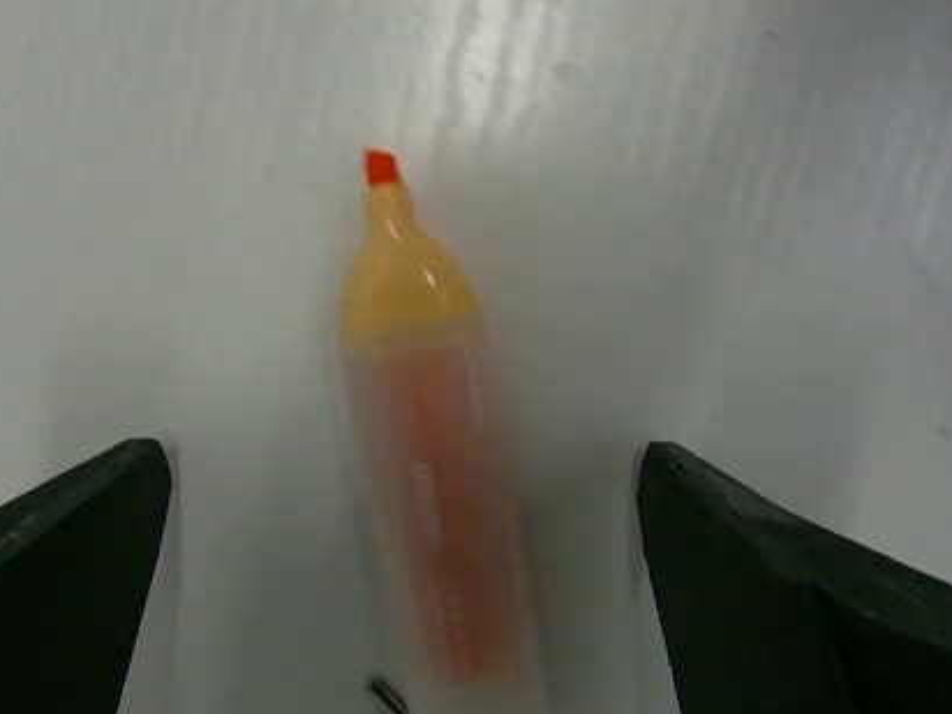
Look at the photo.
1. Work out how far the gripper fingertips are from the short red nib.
0.047 meters
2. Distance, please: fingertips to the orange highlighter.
0.008 meters
